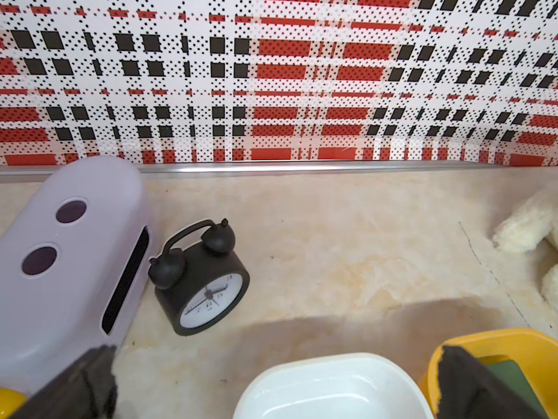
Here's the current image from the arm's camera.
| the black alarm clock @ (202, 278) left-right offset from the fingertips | Left: 6 cm |
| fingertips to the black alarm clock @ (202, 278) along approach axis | 17 cm |
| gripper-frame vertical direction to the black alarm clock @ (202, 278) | Down |
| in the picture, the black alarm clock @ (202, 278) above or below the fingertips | Above |
